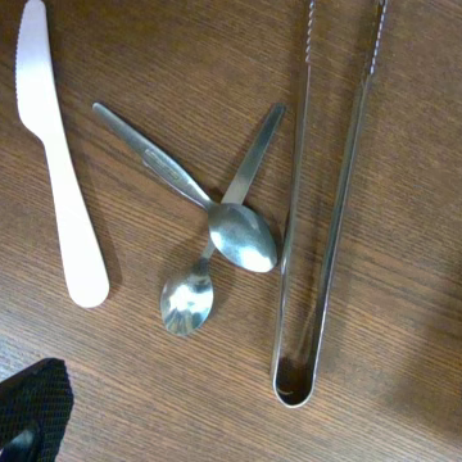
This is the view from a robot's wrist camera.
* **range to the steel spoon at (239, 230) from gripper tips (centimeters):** 13
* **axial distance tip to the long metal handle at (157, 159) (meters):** 0.15
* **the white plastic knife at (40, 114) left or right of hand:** left
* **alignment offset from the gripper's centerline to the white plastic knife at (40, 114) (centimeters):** 13 left; 3 up
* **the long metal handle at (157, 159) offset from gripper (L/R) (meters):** 0.06 left
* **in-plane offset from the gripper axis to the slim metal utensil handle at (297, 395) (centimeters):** 2 right; 11 down
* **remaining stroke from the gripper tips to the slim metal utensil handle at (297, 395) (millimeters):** 97
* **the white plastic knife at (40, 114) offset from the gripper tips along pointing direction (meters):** 0.16
